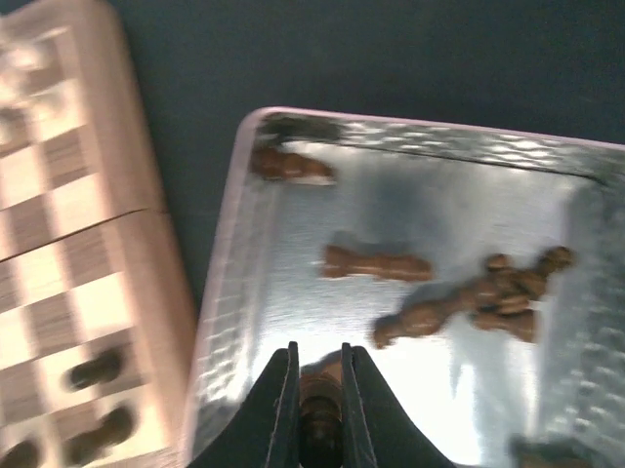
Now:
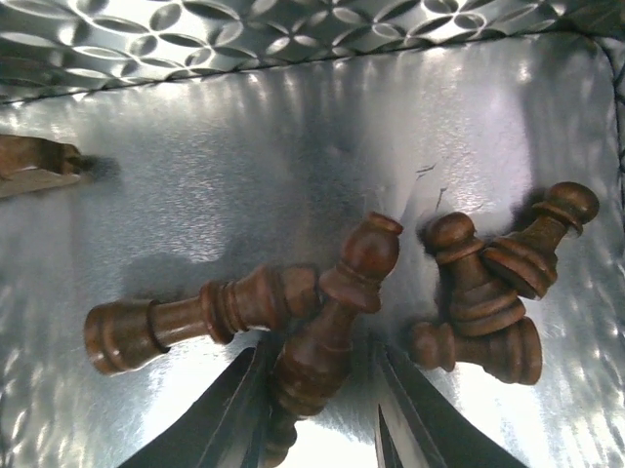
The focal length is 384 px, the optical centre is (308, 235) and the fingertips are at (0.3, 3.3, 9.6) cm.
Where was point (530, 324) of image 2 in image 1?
[531, 313]
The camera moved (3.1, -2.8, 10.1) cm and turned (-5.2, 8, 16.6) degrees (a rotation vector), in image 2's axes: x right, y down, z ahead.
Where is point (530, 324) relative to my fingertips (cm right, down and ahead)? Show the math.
Same point in image 1: (531, 313)
Lens distortion: small
Corrected for the turn = (531, 313) rotated by (5.2, -8, -16.6) degrees = (471, 219)
Shift in y = 219 - 324 = -105 px
Pixels from centre = 219 - 235 = -16 px
Depth = (focal length * move down - pixels from centre * move ahead) / shift = (384 * (-2.8) - (-16) * 10.1) / (-105) = (-1075.2 - (-161.6)) / (-105) = -913.6 / (-105) = 8.7 cm
Right of the camera = (x - centre x) * depth / focal length = (530 - 308) * 8.7 / 384 = 5.0 cm
Down from the camera = (y - centre y) * depth / focal length = (324 - 235) * 8.7 / 384 = 2.0 cm
Offset = (right, down, depth) - fingertips = (5.0, 2.0, 8.7) - (0.3, 3.3, 9.6) = (4.7, -1.3, -0.9) cm
Between the fingers? maybe
